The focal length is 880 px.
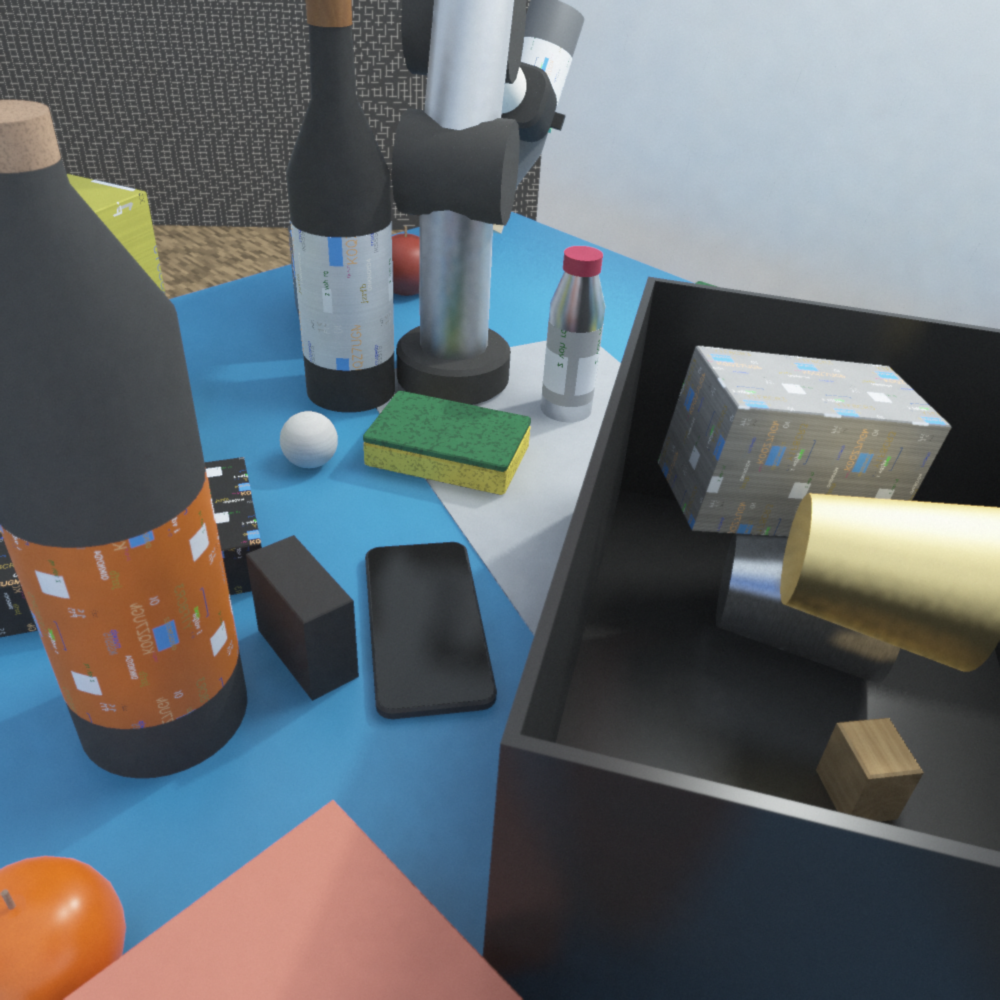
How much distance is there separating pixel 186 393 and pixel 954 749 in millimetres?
439

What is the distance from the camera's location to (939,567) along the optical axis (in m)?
0.402

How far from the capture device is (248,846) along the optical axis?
423 mm

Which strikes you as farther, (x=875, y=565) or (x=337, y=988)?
(x=875, y=565)

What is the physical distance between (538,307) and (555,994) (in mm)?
694

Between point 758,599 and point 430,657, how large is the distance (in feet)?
0.625

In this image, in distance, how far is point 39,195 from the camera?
0.303 metres

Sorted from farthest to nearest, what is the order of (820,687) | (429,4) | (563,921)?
(429,4) > (820,687) > (563,921)

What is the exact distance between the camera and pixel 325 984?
326 millimetres

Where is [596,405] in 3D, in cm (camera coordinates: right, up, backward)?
(8.4, 8.2, -76.5)

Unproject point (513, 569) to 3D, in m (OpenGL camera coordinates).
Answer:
(0.009, -0.047, -0.590)

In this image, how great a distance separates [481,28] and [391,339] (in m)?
0.239

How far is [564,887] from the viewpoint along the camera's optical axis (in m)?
0.308

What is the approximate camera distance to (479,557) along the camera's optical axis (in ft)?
1.968

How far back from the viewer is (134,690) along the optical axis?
0.411 meters

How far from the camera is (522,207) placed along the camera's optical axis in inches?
125.99

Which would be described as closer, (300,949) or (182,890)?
(300,949)

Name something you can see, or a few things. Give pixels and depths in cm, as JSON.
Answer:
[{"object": "box", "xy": [791, 438], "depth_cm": 45.6}, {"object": "block", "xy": [869, 770], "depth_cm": 42.1}]
